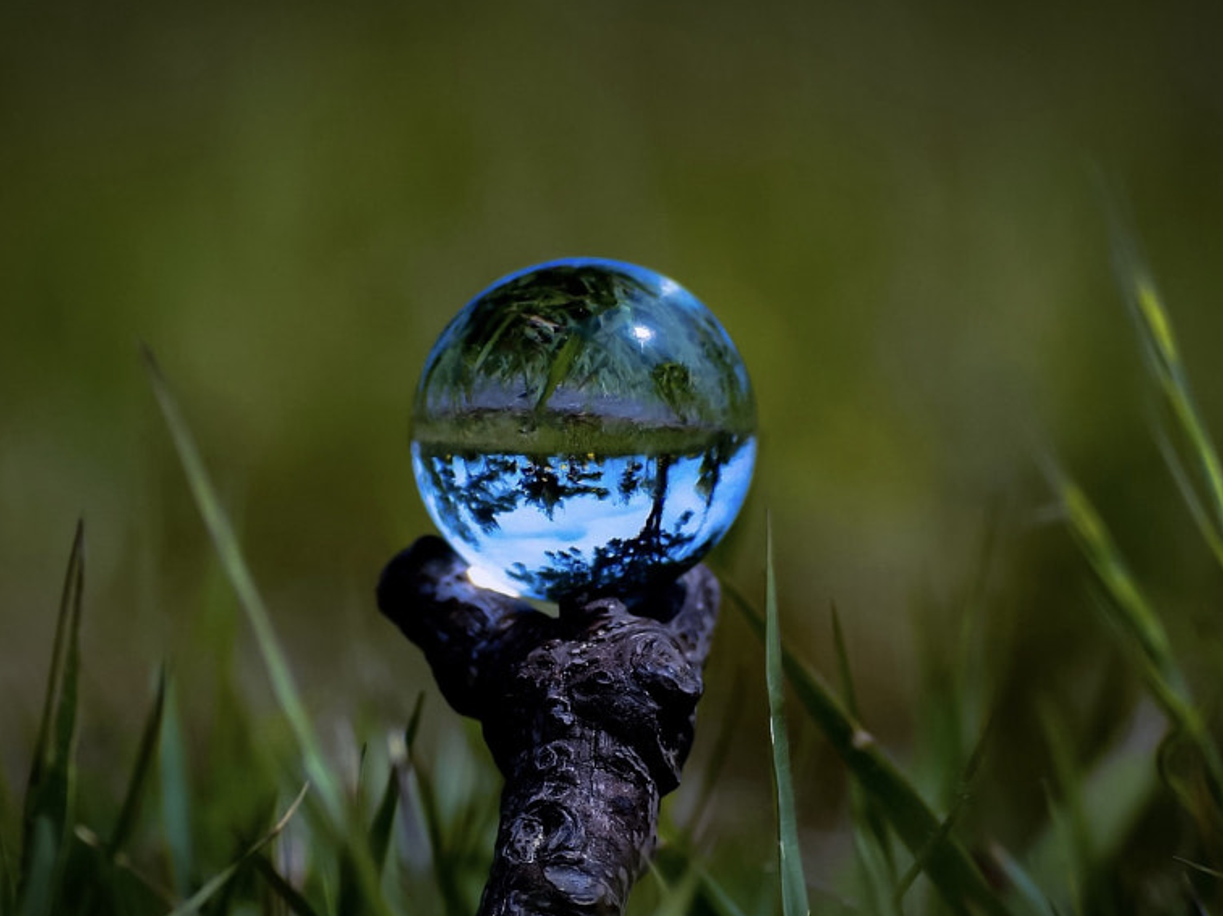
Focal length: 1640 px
### closer to camera: the crystal ball located at (582, 432) or the blade of grass located at (291, 700)?
the crystal ball

### Is the crystal ball located at (582, 432)'s width bigger than 0.07 m?
no

